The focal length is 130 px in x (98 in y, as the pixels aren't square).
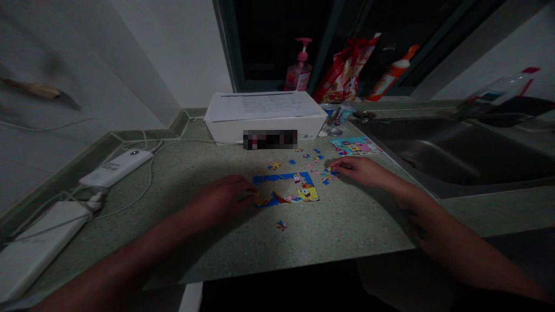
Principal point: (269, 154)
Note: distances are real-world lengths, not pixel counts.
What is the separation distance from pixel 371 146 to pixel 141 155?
2.382ft

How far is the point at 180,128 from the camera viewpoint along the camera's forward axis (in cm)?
49.0

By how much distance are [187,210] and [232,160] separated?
0.711ft

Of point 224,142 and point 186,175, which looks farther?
point 224,142

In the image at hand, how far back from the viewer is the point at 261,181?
1.160 feet

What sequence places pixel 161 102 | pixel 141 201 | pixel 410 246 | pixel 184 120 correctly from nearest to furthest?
pixel 410 246, pixel 141 201, pixel 161 102, pixel 184 120

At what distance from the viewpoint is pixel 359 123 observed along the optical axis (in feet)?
1.848

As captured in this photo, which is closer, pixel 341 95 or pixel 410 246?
pixel 410 246

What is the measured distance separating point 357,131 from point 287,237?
53.0cm

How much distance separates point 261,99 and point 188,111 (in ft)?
1.078

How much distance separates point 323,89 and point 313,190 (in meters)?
0.542

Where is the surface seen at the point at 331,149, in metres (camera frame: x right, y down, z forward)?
(0.205, -0.024, 0.446)

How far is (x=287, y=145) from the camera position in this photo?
0.422 m

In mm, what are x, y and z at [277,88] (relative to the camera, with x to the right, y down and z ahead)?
(39, -456, 692)

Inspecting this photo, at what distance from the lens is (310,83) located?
619 mm

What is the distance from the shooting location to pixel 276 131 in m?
0.415

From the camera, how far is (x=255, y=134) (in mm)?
415

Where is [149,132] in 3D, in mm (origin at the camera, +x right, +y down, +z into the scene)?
(-384, -95, 427)

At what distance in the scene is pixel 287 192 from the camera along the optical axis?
0.329 m

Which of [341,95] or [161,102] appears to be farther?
[341,95]

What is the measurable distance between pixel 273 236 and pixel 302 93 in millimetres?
573

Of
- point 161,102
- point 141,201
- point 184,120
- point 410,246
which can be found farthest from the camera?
point 184,120

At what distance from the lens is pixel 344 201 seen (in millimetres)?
317
